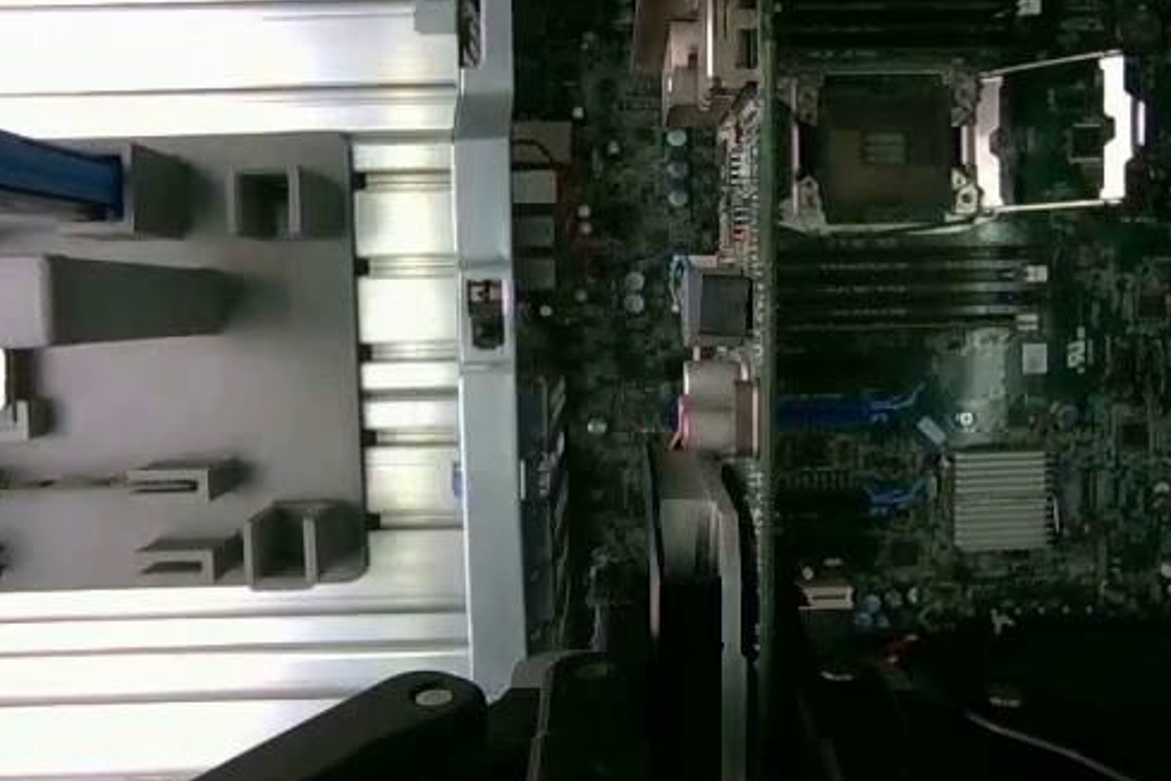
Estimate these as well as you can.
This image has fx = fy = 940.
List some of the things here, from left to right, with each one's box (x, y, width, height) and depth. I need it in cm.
- blue plastic part: [777, 387, 145, 43]; 42.0 cm
- blue plastic part: [865, 478, 62, 40]; 41.7 cm
- silver heatsink: [954, 449, 98, 103]; 42.2 cm

